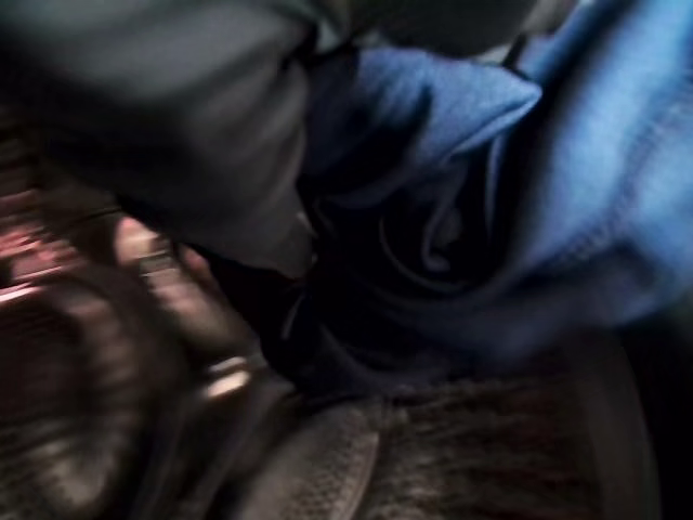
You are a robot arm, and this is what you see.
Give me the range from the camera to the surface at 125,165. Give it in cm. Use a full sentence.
Along the camera's viewing axis, the surface at 125,165 is 7.0 cm out.
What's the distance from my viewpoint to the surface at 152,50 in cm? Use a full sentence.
The surface at 152,50 sits 6.4 cm from the camera.
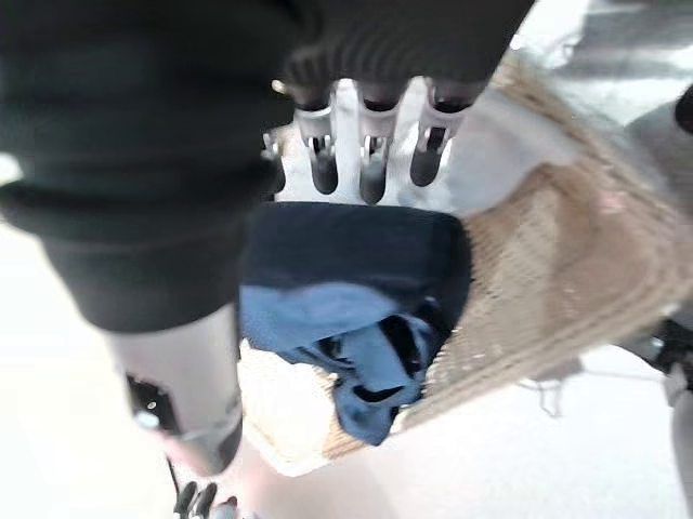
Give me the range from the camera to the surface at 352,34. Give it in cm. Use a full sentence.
Along the camera's viewing axis, the surface at 352,34 is 6.3 cm out.
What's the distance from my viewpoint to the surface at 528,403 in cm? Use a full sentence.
The surface at 528,403 sits 63.4 cm from the camera.
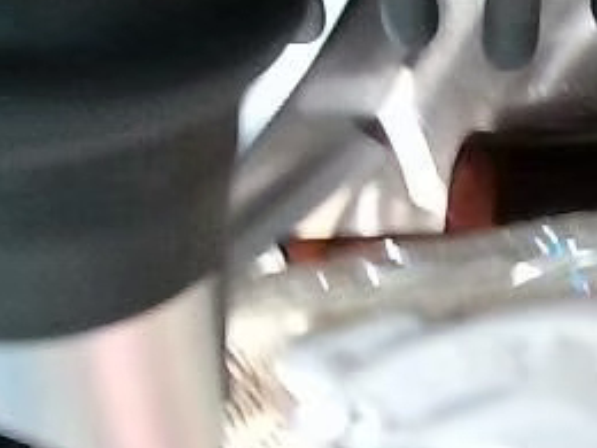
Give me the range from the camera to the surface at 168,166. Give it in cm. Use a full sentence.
Along the camera's viewing axis, the surface at 168,166 is 6.4 cm out.
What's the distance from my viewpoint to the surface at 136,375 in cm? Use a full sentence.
The surface at 136,375 sits 7.5 cm from the camera.
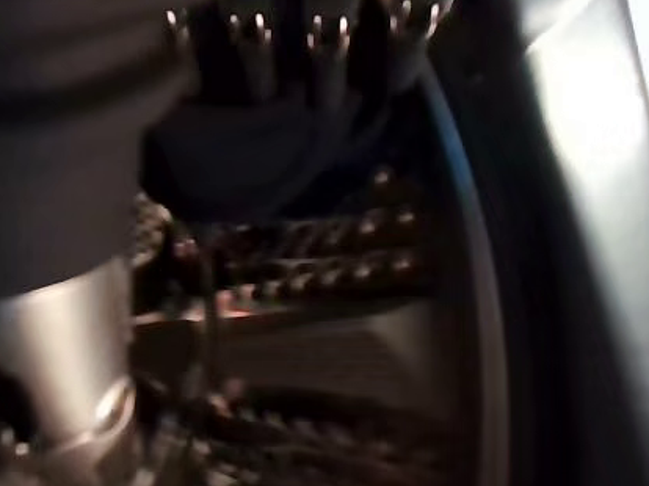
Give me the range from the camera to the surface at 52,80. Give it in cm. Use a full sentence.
Along the camera's viewing axis, the surface at 52,80 is 5.9 cm out.
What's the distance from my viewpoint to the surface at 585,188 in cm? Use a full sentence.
The surface at 585,188 sits 19.2 cm from the camera.
